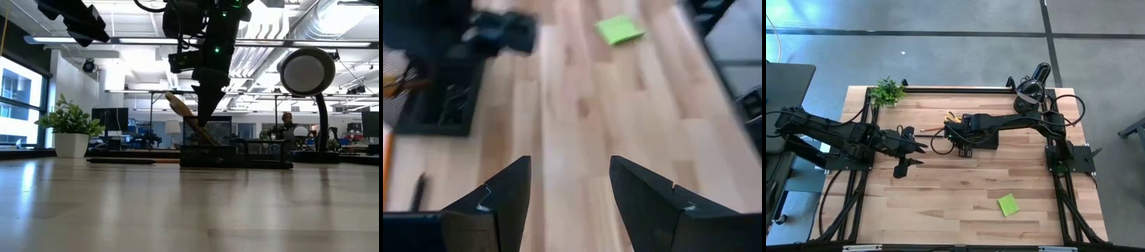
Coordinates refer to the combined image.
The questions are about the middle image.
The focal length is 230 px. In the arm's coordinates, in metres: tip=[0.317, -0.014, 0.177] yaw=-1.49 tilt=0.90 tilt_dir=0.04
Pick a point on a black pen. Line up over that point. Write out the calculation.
Black pen: pixel (418, 190)
Going straight down, the gripper lands at: (556, 227)
Offset right in the image ≈ -0.177 m
Offset up in the image ≈ 0.040 m
Image right, in the arm's axes = (cos(yaw), sin(yaw)) = (cos(-1.49), sin(-1.49)) = (0.081, -0.997)
Image up, in the arm's axes = (-sin(yaw), cos(yaw)) = (0.997, 0.081)
Move = offset right × image right + offset up × image up = -0.177 × (0.081, -0.997) + 0.040 × (0.997, 0.081) = (0.026, 0.180) m
New position = tip + move = (0.317, -0.014) + (0.026, 0.180) = (0.343, 0.166) m
Distance to move = √(0.026² + 0.180²) = 0.182 m
Already lined up (within 0.02 m)? 0.182 ≥ 0.02, so no
